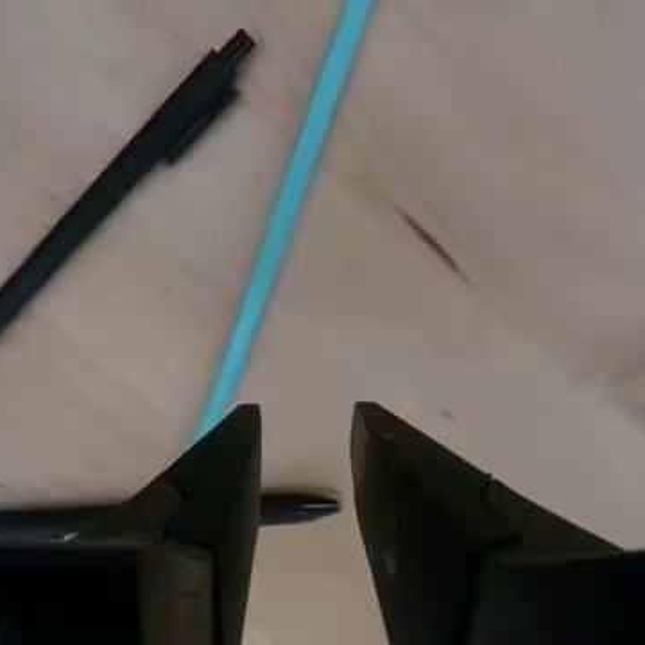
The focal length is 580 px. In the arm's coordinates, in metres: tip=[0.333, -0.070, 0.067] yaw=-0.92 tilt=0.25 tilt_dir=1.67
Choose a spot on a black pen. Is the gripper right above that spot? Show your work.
Black pen: pixel (205, 95)
Spot straight below the gripper: (340, 335)
Gap right in the image ≈ -0.040 m
Gap up in the image ≈ 0.072 m
Image right, in the arm's axes = (cos(yaw), sin(yaw)) = (cos(-0.92), sin(-0.92)) = (0.606, -0.796)
Image up, in the arm's axes = (-sin(yaw), cos(yaw)) = (0.796, 0.606)
Move = gap right × image right + gap up × image up = -0.040 × (0.606, -0.796) + 0.072 × (0.796, 0.606) = (0.033, 0.075) m
Goal = tip + move = (0.333, -0.070) + (0.033, 0.075) = (0.366, 0.005) m
Length of the move = √(0.033² + 0.075²) = 0.082 m
Lined up (within 0.02 m)? 0.082 ≥ 0.02, so no
